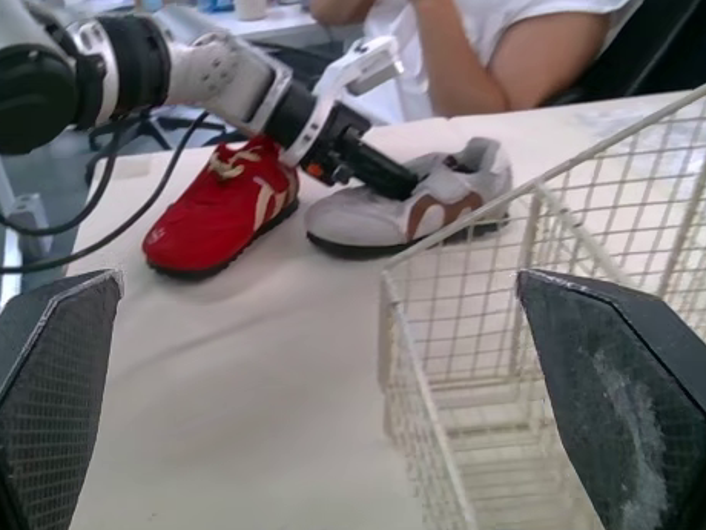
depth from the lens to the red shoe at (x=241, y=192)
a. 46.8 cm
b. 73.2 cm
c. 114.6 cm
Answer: a
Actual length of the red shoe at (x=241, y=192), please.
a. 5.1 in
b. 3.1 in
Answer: a
